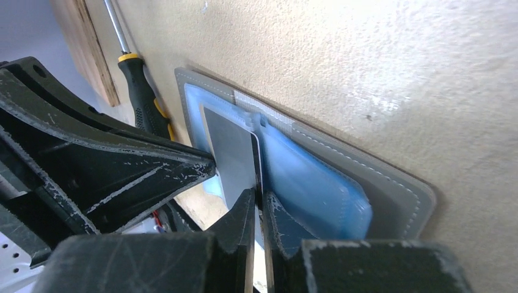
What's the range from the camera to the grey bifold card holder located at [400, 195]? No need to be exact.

9 cm.

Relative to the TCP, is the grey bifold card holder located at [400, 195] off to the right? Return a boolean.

True

